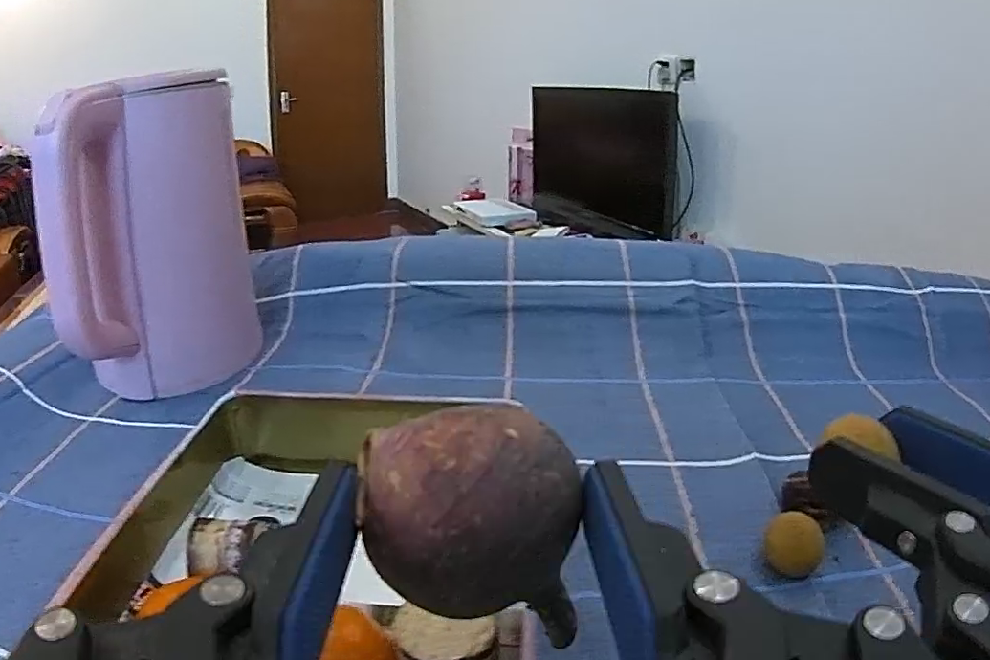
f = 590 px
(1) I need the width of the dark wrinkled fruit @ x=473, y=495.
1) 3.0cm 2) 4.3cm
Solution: 2
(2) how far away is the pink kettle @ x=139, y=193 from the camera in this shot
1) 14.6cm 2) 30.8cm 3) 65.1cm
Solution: 2
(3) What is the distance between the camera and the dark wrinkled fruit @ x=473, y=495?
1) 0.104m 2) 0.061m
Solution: 1
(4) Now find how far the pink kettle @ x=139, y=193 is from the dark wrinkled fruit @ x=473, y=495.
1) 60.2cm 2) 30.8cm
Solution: 2
